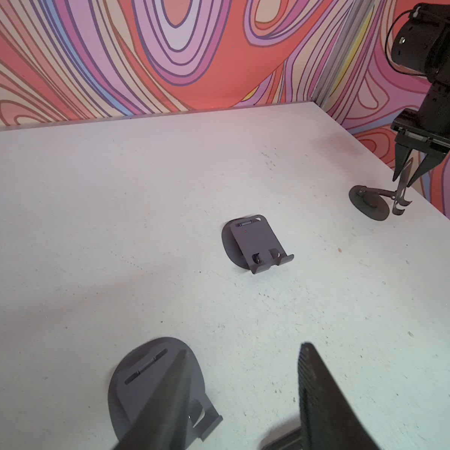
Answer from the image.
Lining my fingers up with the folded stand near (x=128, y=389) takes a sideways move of 9.2 centimetres left.
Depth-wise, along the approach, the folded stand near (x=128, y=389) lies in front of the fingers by 6.9 centimetres.
